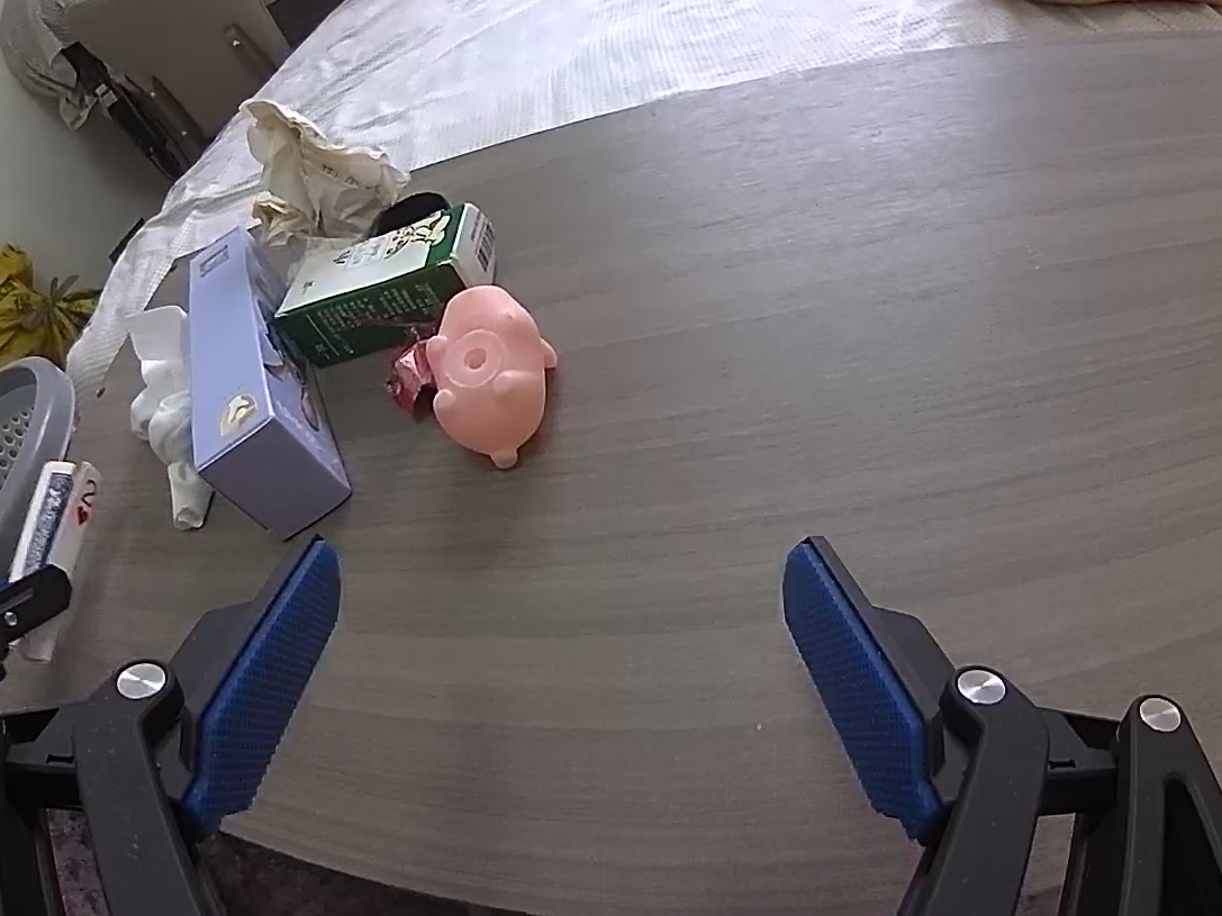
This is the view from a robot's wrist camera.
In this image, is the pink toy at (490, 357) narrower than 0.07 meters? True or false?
True
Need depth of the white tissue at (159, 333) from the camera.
0.263 meters
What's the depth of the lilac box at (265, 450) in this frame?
0.189 meters
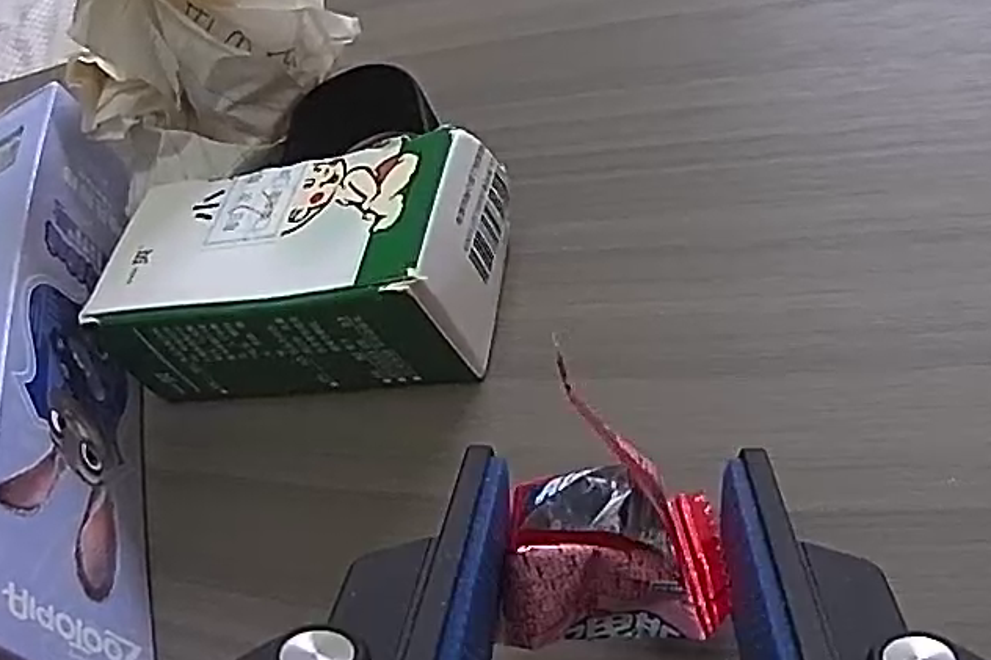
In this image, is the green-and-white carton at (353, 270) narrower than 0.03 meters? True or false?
False
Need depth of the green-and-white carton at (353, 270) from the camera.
0.153 meters
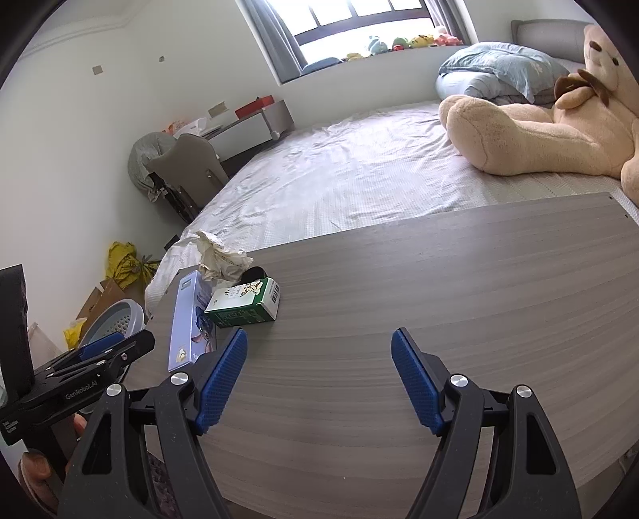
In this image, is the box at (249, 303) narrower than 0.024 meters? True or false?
False
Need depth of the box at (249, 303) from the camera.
0.233 meters
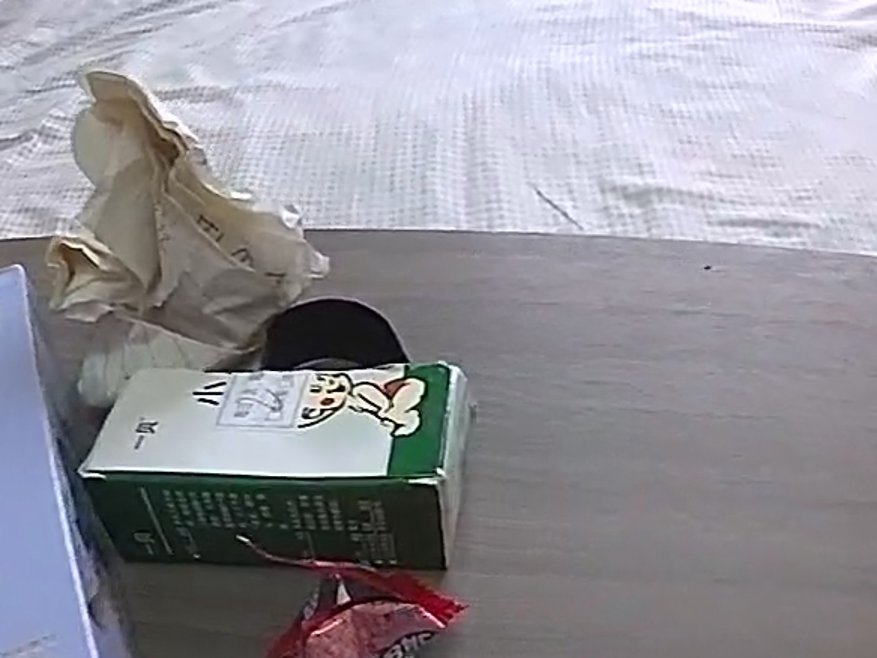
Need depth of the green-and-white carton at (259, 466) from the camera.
0.190 meters
